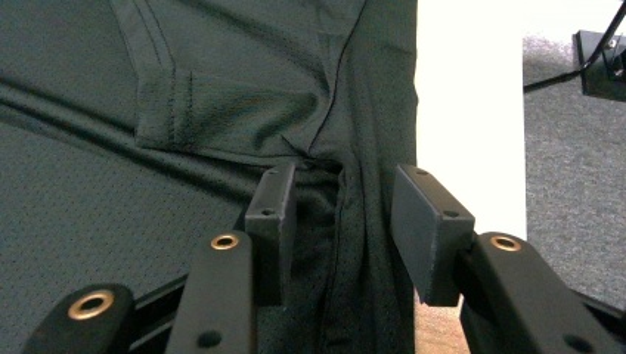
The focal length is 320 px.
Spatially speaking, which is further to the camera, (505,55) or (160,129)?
(505,55)

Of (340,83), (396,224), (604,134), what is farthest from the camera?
(604,134)

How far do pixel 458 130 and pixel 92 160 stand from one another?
0.486 ft

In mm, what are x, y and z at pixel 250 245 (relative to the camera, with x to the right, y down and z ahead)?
(-13, 15, 68)

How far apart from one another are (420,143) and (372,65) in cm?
4.6

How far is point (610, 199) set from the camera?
2.655ft

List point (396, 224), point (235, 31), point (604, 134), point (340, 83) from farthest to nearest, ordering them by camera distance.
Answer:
point (604, 134), point (235, 31), point (340, 83), point (396, 224)

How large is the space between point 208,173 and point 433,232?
83 mm

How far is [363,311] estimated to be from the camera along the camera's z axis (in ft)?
0.312

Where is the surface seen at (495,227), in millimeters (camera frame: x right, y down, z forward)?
(63, 18, 111)

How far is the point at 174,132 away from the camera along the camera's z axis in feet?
0.402

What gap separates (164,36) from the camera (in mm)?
162

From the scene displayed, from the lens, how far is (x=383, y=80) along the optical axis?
138 millimetres

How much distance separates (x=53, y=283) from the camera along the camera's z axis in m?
0.101

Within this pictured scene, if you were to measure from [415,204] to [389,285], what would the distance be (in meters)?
0.029

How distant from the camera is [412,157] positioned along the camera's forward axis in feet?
0.385

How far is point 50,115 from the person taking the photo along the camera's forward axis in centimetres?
13.7

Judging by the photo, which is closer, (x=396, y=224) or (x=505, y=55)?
(x=396, y=224)

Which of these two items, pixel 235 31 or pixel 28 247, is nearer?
pixel 28 247

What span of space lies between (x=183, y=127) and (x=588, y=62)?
4.348 feet

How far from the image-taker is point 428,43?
0.155 metres

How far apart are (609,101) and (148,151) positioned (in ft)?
4.237

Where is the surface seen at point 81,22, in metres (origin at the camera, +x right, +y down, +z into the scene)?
(-0.122, -0.082, 0.169)
